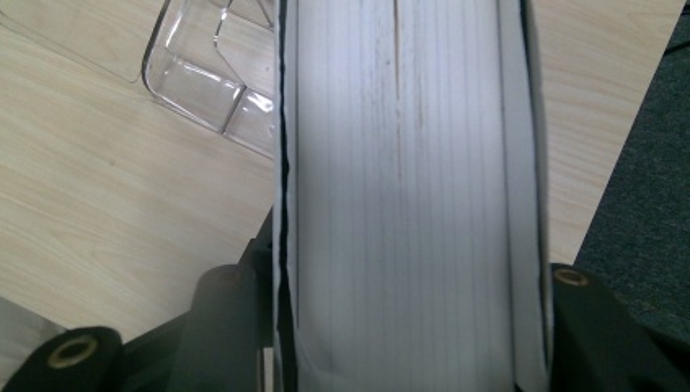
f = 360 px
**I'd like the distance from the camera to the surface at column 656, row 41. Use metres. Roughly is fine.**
0.29 m

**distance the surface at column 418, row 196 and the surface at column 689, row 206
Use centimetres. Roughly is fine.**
122 cm

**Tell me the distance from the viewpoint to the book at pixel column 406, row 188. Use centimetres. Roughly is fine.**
6 cm

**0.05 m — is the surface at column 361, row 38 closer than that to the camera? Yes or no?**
no

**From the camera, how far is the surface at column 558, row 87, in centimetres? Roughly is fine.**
29 cm

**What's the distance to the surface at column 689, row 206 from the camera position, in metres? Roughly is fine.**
0.91 m

